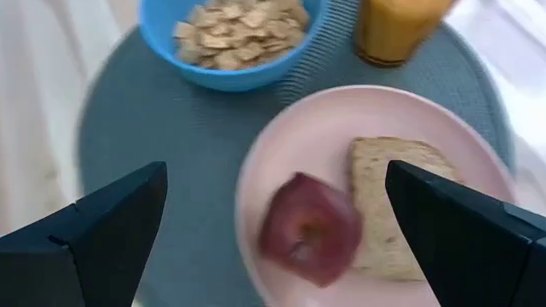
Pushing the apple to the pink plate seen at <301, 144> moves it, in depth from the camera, farther
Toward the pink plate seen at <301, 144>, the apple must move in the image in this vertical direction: up.
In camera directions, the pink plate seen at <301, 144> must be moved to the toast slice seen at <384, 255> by 0.050 m to the right, 0.073 m down and 0.048 m back.
